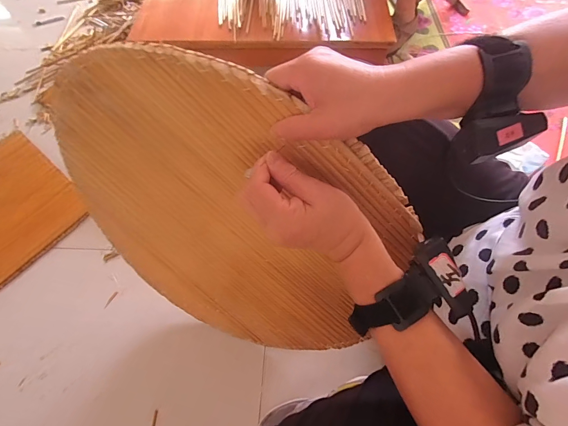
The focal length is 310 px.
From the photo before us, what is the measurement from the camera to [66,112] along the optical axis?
0.423 metres

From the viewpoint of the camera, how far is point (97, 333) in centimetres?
73.7

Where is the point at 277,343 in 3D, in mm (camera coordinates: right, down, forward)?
(-12, 269, 641)

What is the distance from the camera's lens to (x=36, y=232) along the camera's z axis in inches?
34.13

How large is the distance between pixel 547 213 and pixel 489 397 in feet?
0.516

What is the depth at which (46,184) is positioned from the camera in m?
0.928

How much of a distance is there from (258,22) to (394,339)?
874mm

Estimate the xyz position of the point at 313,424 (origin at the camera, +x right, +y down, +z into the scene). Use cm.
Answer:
(3.1, 21.9, 32.0)

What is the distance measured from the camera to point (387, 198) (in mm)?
314

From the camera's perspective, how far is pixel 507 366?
10.15 inches

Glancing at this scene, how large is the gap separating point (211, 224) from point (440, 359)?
336mm

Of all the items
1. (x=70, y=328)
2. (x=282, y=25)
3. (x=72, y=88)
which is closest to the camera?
(x=72, y=88)

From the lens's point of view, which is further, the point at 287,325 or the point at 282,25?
the point at 282,25

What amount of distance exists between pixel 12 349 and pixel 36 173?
19.16 inches

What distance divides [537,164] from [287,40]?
76.1 cm

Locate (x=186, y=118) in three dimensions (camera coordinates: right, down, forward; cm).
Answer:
(-10.3, -10.0, 33.9)

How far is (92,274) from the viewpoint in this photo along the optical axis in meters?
0.787

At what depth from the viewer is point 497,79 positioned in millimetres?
242

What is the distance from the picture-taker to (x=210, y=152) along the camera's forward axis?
1.180 ft

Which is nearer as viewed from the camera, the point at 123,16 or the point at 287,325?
the point at 287,325

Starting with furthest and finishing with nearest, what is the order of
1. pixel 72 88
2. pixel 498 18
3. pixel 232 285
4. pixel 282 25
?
pixel 498 18 > pixel 282 25 > pixel 232 285 > pixel 72 88

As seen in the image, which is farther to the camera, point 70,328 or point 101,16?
point 101,16

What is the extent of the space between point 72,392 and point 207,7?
100.6 centimetres
